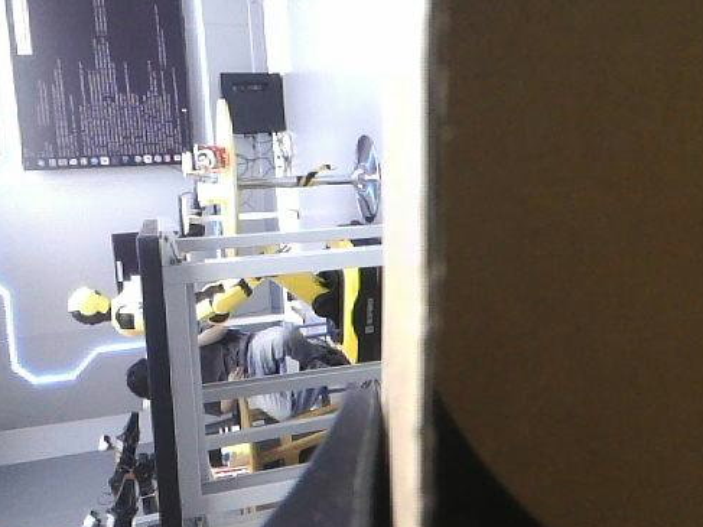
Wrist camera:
Not the pixel distance, the real one: how far is the point at <77, 158> from the point at <469, 430>? 5.88 m
From the camera, how far is the point at <49, 501>? 4.93 m
How far off is the point at <77, 158> from whoever took this picture? 5.54 m
Is it more than 3.5 m from the camera to the point at <279, 150>? yep
Guess how far the point at <469, 430> is from the lens. 0.10 m
How far from the camera would you say the point at <354, 139> is? 4.14 m
